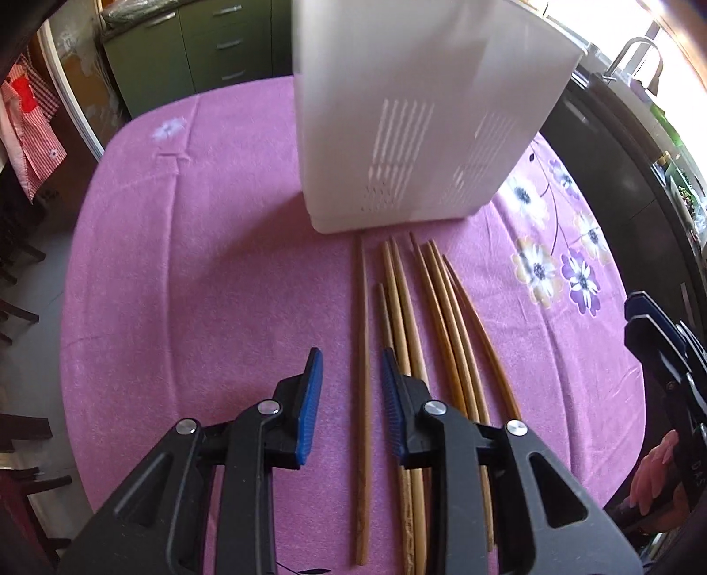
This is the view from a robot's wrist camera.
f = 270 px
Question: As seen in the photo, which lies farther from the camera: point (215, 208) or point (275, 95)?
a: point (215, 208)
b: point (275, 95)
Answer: b

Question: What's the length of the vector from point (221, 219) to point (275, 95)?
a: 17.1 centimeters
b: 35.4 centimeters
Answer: a

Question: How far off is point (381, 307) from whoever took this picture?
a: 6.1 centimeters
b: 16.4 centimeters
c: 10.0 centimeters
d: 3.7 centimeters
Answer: b

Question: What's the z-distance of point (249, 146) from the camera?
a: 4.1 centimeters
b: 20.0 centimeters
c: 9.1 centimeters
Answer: b

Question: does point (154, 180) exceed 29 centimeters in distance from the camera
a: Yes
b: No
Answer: b

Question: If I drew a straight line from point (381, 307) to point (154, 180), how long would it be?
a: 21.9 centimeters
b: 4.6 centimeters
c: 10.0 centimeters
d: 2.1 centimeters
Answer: a

